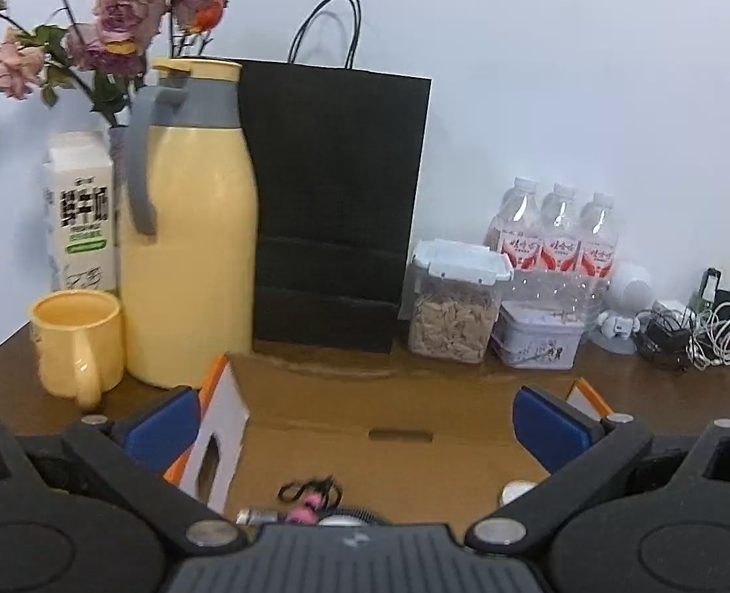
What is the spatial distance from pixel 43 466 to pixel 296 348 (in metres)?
0.51

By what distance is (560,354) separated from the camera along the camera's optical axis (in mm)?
600

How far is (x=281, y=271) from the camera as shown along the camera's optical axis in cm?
57.2

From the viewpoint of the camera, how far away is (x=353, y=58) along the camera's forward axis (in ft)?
1.80

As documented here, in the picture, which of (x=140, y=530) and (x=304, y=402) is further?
(x=304, y=402)

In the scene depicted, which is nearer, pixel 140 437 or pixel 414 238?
pixel 140 437

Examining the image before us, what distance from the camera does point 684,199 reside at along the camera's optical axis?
66.9 centimetres

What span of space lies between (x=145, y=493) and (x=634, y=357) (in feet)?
2.44

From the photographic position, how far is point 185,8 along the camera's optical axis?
0.39 meters

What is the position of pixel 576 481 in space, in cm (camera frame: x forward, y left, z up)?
(7.4, -3.6, -3.2)

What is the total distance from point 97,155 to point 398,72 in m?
0.39

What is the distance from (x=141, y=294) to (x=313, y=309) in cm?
21.7

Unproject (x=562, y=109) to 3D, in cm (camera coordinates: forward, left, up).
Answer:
(61.7, -28.0, 26.0)

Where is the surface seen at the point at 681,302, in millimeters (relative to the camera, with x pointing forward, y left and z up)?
(734, -555, -18)

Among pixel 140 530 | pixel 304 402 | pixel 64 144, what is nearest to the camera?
pixel 140 530

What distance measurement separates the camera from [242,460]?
1.227ft

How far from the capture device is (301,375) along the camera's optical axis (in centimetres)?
41.0

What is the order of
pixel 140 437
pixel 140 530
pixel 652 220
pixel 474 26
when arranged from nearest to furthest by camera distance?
pixel 140 530
pixel 140 437
pixel 474 26
pixel 652 220

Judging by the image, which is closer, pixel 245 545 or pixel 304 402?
pixel 245 545

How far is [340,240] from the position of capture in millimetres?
561

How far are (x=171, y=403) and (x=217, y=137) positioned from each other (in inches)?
13.44

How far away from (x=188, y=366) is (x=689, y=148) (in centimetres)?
77.8

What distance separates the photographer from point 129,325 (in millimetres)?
442
